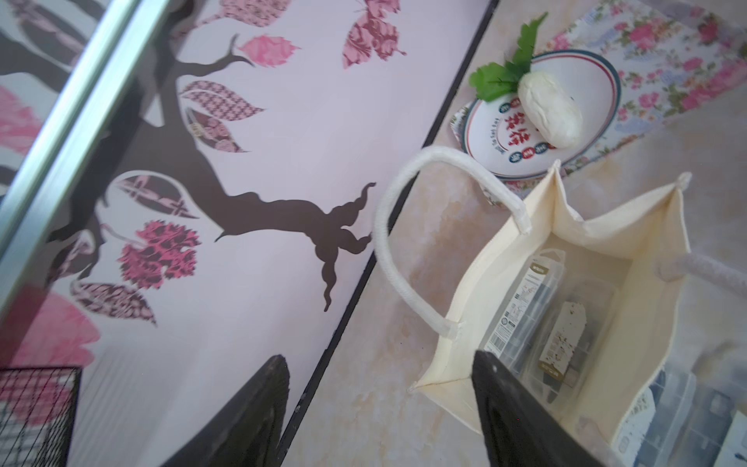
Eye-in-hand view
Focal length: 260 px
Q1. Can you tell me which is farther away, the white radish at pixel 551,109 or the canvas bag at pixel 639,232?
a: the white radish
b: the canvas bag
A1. a: the white radish

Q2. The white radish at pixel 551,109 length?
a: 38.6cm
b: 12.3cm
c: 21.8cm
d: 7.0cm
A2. b: 12.3cm

